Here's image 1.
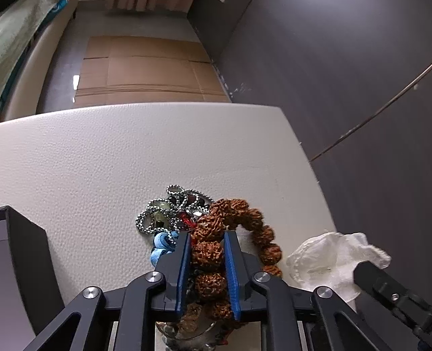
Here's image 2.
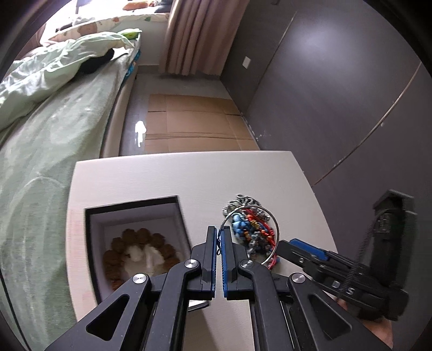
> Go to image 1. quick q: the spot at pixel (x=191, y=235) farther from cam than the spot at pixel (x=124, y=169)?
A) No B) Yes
A
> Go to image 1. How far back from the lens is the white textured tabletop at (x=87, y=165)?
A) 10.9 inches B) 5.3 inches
B
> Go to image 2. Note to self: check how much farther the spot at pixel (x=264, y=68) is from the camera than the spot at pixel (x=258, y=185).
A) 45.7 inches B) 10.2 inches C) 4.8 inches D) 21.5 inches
D
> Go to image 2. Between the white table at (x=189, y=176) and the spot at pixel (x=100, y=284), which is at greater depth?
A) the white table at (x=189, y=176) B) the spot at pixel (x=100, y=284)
A
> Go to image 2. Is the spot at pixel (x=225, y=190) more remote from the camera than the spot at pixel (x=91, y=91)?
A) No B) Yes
A
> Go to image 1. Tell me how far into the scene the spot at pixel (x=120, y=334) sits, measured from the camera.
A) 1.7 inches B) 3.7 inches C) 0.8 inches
A
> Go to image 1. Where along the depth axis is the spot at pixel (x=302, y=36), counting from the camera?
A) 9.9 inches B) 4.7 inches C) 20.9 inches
C
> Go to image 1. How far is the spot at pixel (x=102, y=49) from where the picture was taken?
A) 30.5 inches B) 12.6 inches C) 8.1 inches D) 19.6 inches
A
